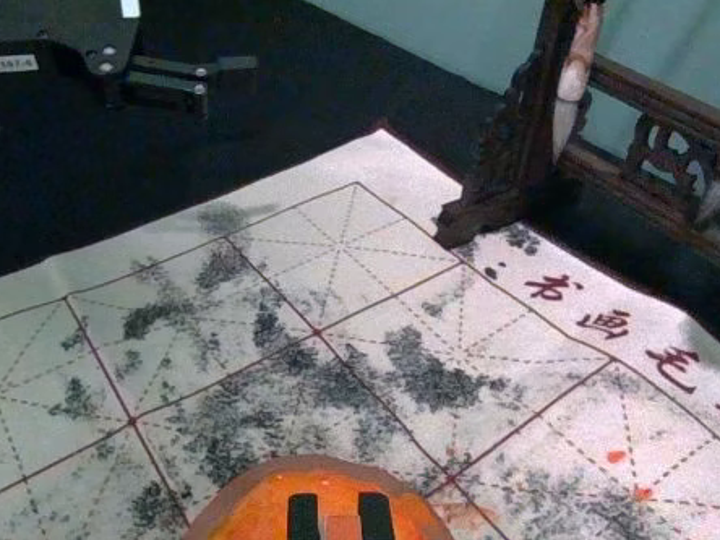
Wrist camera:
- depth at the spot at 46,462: 26 centimetres.
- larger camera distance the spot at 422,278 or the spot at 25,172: The spot at 25,172.
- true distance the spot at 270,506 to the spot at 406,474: 6 centimetres.
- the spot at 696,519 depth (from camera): 24 centimetres.
